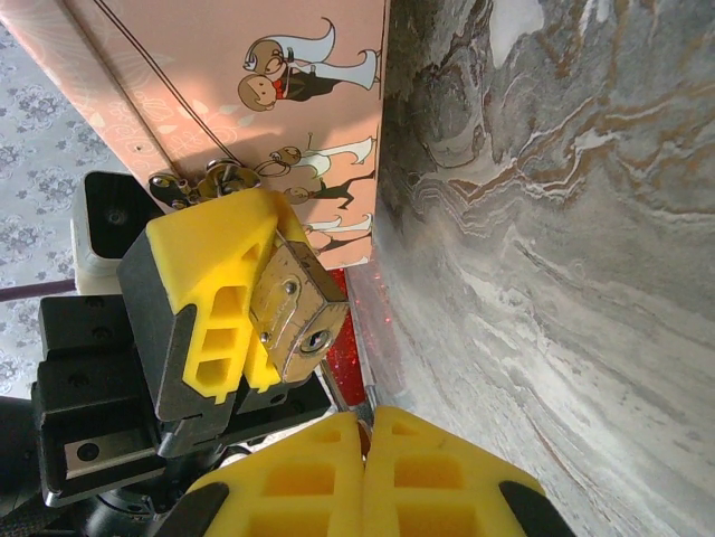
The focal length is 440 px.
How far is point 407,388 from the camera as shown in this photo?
304 millimetres

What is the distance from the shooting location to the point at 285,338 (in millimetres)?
116

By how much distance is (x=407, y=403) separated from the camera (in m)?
0.316

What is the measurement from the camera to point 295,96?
4.88 inches

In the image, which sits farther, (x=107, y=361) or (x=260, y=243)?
(x=107, y=361)

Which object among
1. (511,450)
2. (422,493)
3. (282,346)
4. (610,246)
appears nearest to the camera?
(422,493)

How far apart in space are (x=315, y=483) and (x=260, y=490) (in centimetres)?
1.2

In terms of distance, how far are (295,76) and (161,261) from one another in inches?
2.49

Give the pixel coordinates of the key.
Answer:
(360, 417)

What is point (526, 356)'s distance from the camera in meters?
0.125

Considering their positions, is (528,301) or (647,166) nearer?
(647,166)

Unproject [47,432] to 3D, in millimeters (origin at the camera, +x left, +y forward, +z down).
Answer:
(97, 135, 51)

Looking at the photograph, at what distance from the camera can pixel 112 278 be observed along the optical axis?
183 mm

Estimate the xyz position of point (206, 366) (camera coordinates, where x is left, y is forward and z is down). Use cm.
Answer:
(4.7, 13.3, 3.0)

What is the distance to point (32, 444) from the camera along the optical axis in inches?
7.22

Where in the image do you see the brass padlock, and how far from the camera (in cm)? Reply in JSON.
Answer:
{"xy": [299, 317], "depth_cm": 11.3}

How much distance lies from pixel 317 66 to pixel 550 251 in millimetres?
77

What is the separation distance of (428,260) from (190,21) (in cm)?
12.9

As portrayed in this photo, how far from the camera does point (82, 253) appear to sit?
0.588 ft
